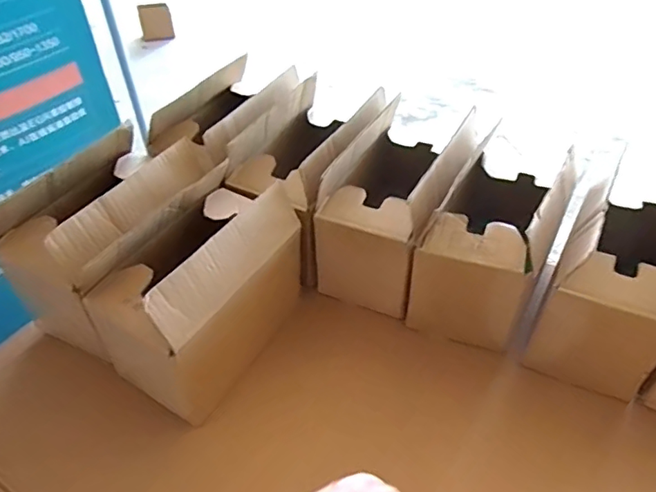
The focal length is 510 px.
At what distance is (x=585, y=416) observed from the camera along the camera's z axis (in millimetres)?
651

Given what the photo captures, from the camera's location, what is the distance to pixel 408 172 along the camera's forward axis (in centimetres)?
69.0

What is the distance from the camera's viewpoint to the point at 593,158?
217.0 centimetres

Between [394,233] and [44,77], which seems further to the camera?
[44,77]

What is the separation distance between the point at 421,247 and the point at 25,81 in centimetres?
70.7

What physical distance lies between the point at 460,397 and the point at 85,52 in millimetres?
840

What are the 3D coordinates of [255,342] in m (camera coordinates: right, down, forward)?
(-0.098, 0.130, 0.696)

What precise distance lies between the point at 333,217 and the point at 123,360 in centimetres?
29.8

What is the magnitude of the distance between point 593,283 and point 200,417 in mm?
472

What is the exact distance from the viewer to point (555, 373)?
2.183 ft

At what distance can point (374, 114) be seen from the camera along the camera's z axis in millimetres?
689

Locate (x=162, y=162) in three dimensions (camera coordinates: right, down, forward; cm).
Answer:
(-20.5, -10.3, 63.7)

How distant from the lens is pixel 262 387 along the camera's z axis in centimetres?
68.4

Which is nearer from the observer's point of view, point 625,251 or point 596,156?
point 625,251

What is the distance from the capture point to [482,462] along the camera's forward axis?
0.669m

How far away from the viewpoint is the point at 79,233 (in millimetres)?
557

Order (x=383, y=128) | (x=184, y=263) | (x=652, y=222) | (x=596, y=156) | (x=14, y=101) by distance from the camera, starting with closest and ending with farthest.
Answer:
(x=184, y=263) < (x=652, y=222) < (x=383, y=128) < (x=14, y=101) < (x=596, y=156)

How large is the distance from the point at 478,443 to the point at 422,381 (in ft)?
0.341

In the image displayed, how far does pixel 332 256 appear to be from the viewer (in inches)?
28.74

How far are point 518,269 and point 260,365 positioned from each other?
352 mm

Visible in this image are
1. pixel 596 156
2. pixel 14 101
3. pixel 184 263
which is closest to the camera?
pixel 184 263

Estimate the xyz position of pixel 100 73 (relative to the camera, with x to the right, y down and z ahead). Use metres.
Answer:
(-0.410, -0.311, 0.928)

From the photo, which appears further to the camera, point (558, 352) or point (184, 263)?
point (558, 352)
